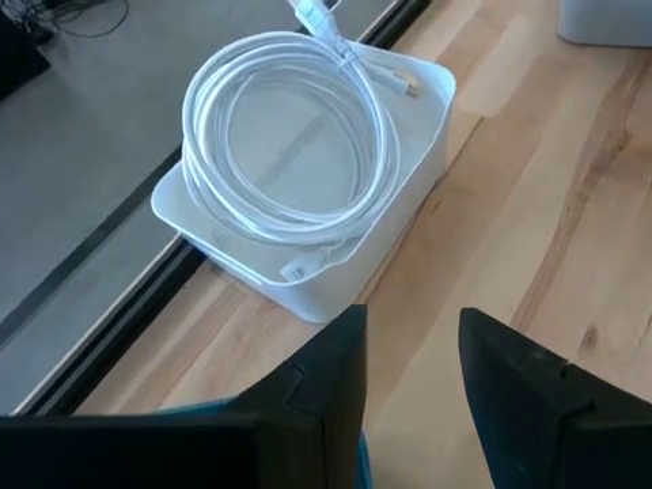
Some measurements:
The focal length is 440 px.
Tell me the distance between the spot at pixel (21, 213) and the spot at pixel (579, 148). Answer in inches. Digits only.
70.1
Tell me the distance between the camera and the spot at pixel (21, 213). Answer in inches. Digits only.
63.6
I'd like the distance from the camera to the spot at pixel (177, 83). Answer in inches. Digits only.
70.4
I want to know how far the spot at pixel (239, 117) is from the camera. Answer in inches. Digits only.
12.6
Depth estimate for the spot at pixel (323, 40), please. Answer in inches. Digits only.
12.2
